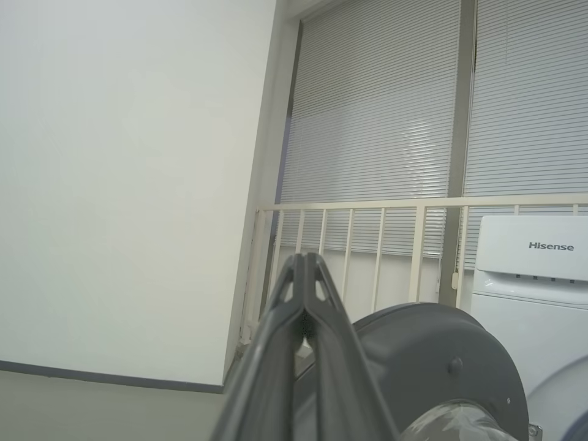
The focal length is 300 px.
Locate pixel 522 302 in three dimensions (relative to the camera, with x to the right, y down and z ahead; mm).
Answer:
(336, 121, 421)

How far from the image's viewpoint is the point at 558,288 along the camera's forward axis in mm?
400

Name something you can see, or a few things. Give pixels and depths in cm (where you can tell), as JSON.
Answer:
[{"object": "machine", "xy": [559, 307], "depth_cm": 39.3}, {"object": "cream railing", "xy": [400, 204]}, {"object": "pale wall", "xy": [81, 184]}]

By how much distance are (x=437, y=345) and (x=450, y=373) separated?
34mm

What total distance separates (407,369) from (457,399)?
0.081 metres

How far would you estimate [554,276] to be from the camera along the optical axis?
1.308ft

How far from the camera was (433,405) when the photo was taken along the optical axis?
246 mm

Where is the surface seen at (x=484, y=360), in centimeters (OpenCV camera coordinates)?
(18.8, 13.8, 28.5)

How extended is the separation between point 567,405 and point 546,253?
8.09 inches

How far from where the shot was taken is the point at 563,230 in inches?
15.93

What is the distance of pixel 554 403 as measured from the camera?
38.4 cm

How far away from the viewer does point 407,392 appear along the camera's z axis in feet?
0.761

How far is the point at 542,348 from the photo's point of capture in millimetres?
402

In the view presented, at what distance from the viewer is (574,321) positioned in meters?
0.384

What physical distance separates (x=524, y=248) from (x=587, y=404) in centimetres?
21.6
